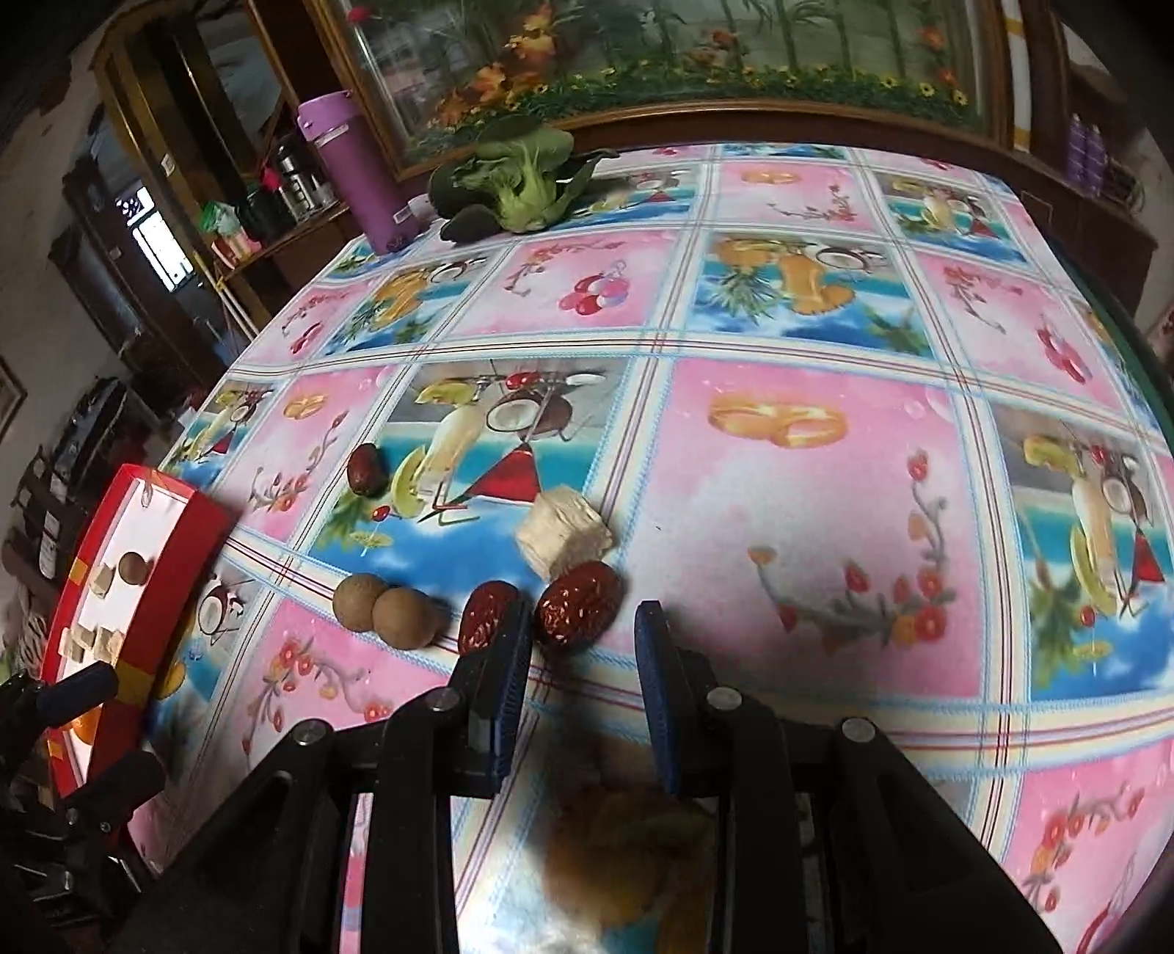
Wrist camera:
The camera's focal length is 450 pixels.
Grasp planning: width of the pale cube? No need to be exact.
About 25 mm.
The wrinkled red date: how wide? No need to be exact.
I'd estimate 29 mm.
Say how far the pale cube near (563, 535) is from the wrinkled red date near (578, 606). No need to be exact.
About 20 mm, straight-line.
